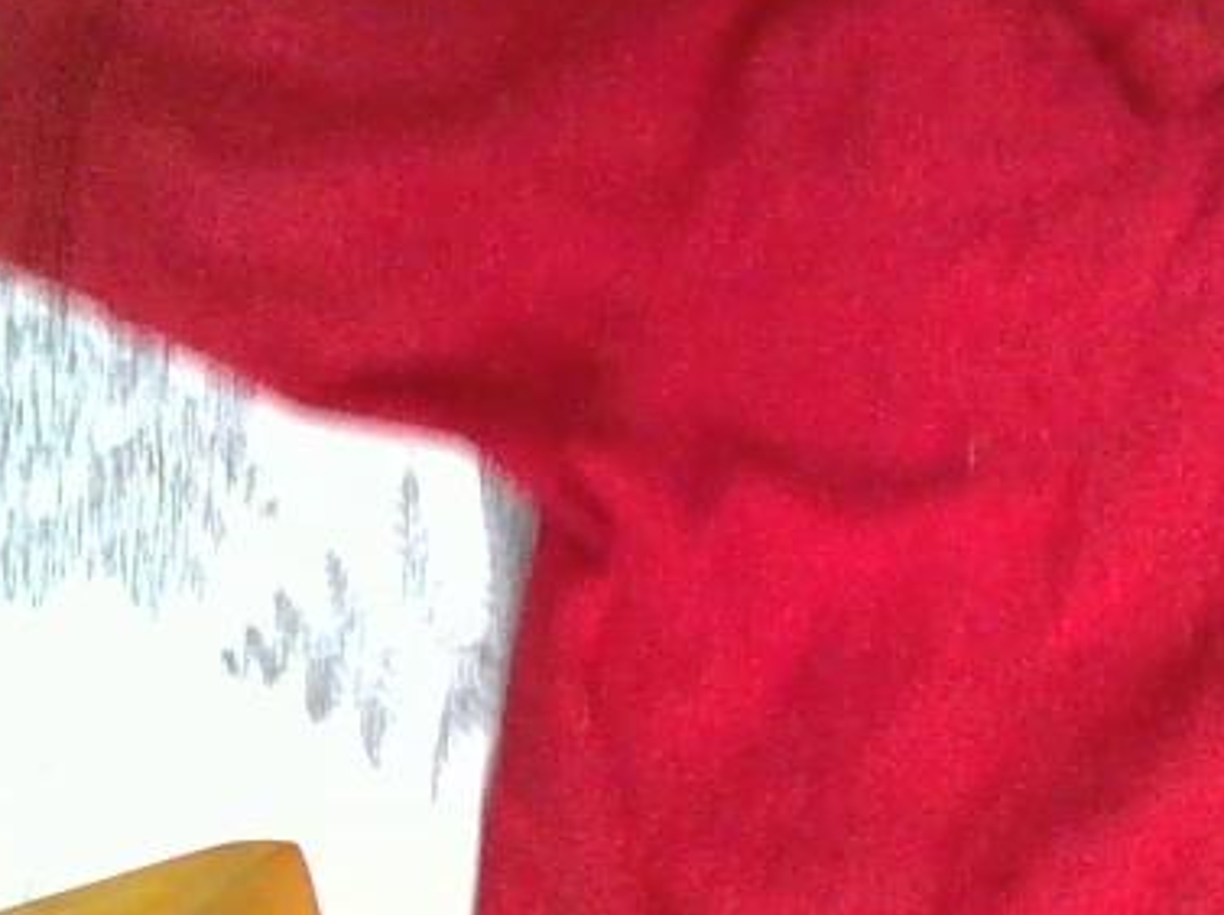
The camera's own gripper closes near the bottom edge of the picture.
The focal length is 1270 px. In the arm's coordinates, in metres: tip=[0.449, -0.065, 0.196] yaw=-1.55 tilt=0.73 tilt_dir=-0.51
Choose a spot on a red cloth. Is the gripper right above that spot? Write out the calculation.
Red cloth: pixel (1128, 423)
Where the gripper would land: (460, 733)
Gap right in the image ≈ 0.162 m
Gap up in the image ≈ 0.071 m
Image right, in the arm's axes = (cos(yaw), sin(yaw)) = (cos(-1.55), sin(-1.55)) = (0.021, -1.000)
Image up, in the arm's axes = (-sin(yaw), cos(yaw)) = (1.000, 0.021)
Move = gap right × image right + gap up × image up = 0.162 × (0.021, -1.000) + 0.071 × (1.000, 0.021) = (0.074, -0.161) m
Goal = tip + move = (0.449, -0.065) + (0.074, -0.161) = (0.523, -0.226) m
Distance to move = √(0.074² + (-0.161)²) = 0.177 m
Lined up (within 0.02 m)? 0.177 ≥ 0.02, so no
